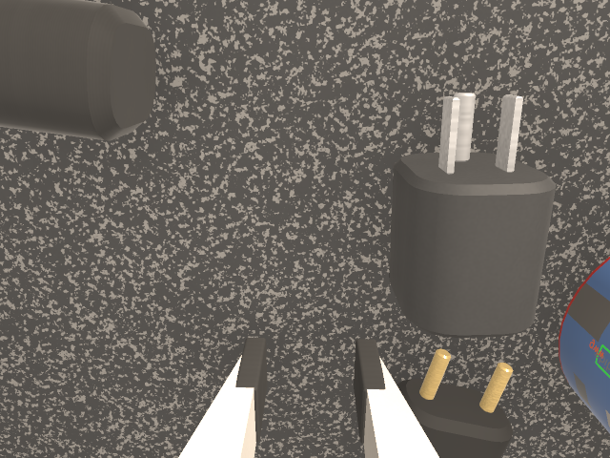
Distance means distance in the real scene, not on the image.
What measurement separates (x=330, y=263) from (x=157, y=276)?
0.051 metres

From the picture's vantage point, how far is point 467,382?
0.488ft

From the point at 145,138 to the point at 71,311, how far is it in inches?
2.31

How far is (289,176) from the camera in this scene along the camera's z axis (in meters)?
0.126

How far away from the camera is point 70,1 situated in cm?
8.6

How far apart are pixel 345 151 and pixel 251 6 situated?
1.67 inches

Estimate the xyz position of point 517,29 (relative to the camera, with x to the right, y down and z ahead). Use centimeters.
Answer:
(5.2, -4.9, 11.4)

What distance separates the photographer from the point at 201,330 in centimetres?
14.2

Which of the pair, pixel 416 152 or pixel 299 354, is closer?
pixel 416 152

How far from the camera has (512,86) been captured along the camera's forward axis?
4.66 inches

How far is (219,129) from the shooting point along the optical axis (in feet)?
0.398

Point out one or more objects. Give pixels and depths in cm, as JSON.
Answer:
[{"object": "charger", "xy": [459, 412], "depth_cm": 13.4}]

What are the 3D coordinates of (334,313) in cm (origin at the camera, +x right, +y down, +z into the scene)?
(0.9, 2.5, 14.0)

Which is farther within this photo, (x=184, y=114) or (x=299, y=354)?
(x=299, y=354)

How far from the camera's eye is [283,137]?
0.122m

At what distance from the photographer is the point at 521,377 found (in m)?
0.148

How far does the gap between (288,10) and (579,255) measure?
0.346 ft
